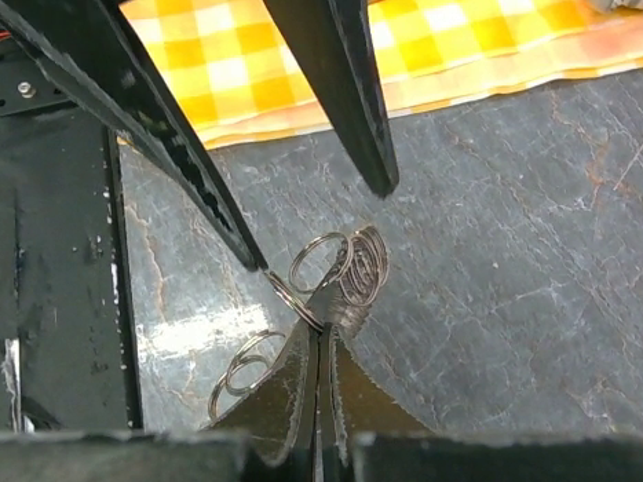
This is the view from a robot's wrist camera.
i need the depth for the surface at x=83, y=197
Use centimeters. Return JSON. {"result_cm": 35.1}
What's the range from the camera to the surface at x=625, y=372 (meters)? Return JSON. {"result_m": 0.291}
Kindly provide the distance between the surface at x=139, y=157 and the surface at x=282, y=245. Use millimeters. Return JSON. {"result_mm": 117}
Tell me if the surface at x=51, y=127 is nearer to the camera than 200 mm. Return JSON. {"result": false}
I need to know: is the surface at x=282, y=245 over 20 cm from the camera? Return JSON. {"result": true}
